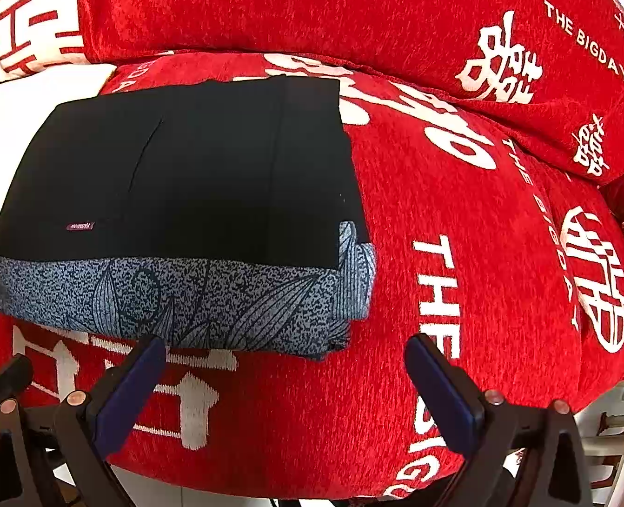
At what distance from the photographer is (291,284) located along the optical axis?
12.7cm

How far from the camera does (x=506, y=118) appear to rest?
15.26 inches

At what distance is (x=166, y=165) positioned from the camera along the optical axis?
0.485ft

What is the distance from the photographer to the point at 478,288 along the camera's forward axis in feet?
0.743

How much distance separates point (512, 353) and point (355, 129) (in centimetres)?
27.8

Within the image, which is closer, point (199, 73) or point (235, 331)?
point (235, 331)

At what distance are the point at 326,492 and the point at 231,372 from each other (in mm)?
130

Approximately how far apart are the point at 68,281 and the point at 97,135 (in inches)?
4.44

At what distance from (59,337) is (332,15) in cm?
46.7

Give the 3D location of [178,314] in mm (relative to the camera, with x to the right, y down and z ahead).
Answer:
(-61, 29, 121)

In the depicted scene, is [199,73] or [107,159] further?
[199,73]

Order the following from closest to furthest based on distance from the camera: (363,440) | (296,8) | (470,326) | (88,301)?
(88,301), (363,440), (470,326), (296,8)

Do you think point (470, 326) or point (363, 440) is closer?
point (363, 440)

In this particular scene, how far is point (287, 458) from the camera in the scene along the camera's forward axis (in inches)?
6.39

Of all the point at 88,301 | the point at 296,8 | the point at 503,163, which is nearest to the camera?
the point at 88,301

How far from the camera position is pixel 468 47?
0.982ft

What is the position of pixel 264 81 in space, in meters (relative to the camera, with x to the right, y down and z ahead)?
(-0.033, -0.128, 0.184)

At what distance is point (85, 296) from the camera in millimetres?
110

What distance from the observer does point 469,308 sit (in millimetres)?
216

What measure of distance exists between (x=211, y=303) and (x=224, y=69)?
34.4 cm

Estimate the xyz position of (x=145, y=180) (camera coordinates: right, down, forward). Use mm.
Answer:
(-95, -43, 143)

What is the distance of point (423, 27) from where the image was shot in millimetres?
288

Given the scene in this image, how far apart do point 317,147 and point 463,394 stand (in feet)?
0.505
